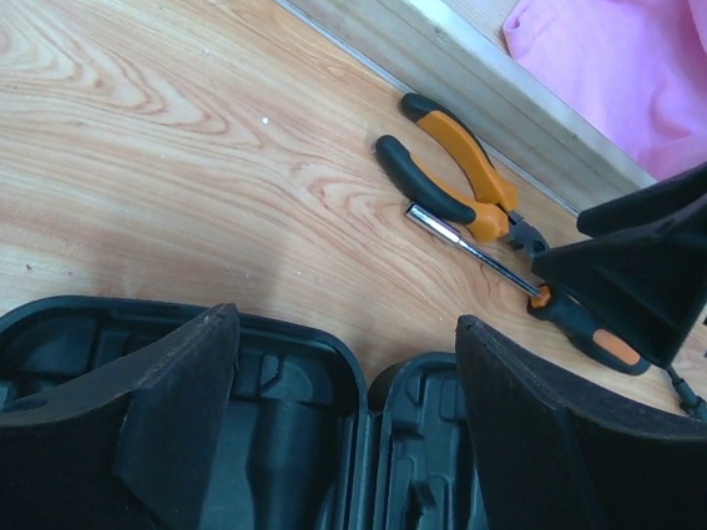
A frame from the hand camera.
(1) The point at <139, 40> — depth? [m]
Solution: about 0.216 meters
(2) Which lies at a shorter distance from the camera: the point at <626, 1> or the point at <470, 222>?
Solution: the point at <470, 222>
(3) Check which of the point at <129, 316> and the point at <175, 273> is farther from the camera.
Solution: the point at <175, 273>
(4) For this image, determine the depth of the point at <50, 140>. [m]
Solution: about 0.192 meters
(5) Quick one: depth of the point at <322, 77>? [m]
Solution: about 0.261 meters
(6) what's the real distance the point at <626, 1> to the point at <50, 140>
[m]
Solution: about 0.436 meters
